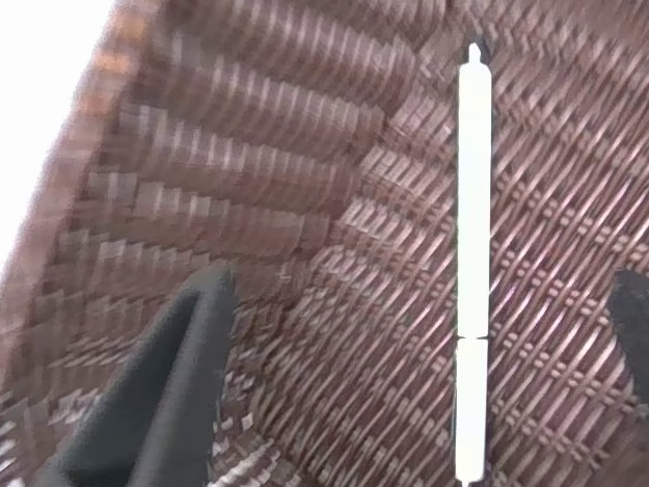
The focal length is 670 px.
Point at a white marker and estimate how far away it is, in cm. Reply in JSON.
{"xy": [472, 74], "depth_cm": 20.3}
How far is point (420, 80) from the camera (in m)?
0.223
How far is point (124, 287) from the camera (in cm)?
20.0
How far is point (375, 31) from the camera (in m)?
0.205
